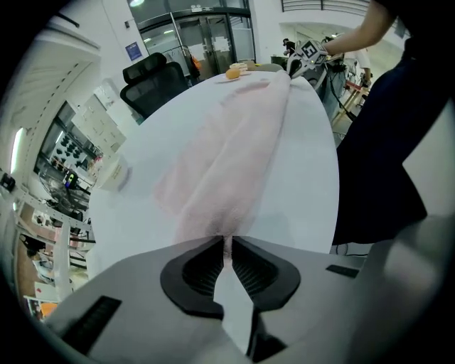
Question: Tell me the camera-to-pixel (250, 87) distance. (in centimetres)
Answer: 32.9 centimeters from the camera.

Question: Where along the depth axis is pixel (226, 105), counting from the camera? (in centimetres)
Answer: Depth: 27.2 centimeters.

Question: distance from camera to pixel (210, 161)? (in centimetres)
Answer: Roughly 17.6 centimeters.

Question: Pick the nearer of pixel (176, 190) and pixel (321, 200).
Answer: Pixel (321, 200), by the look of it.

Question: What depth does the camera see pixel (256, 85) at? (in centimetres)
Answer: 33.1 centimeters or so.

